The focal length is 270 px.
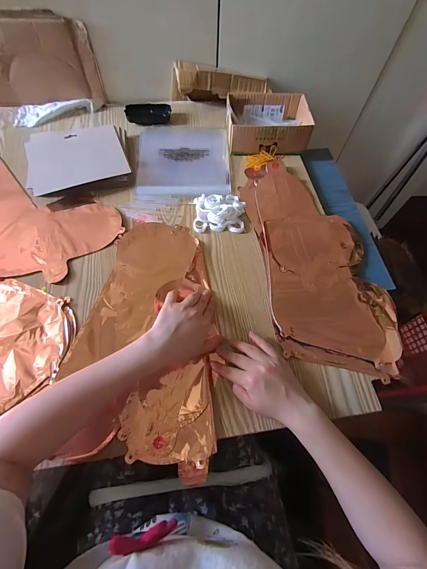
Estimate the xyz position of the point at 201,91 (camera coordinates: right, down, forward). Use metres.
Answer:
(-0.032, -0.501, 0.710)

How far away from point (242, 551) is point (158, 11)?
0.94m

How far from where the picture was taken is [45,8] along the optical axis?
56.5 cm

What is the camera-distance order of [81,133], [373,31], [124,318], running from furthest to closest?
[373,31], [81,133], [124,318]

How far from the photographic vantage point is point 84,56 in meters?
0.64

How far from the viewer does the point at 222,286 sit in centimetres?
49.2

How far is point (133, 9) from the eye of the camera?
597 millimetres

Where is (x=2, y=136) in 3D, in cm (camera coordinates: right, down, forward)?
(-50.9, -35.7, 66.0)

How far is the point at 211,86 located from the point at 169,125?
144mm

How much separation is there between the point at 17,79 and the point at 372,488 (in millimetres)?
1062

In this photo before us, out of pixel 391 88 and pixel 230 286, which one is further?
pixel 391 88

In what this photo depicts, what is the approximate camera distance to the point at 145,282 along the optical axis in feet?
1.62

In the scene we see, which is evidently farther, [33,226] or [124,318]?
[33,226]

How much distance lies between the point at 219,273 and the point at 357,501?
37.0cm

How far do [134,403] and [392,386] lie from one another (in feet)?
2.18

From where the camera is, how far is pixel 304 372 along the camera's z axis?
42.7 cm

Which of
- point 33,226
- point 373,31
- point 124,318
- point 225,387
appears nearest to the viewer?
point 225,387

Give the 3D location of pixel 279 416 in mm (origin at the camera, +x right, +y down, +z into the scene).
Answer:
(89, 180, 371)

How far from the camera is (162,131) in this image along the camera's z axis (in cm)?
68.9

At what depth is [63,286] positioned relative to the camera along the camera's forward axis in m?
0.48

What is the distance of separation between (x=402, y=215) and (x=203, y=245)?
128.7 cm

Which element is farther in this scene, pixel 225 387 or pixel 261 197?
pixel 261 197

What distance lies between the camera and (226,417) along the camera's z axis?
1.300 ft
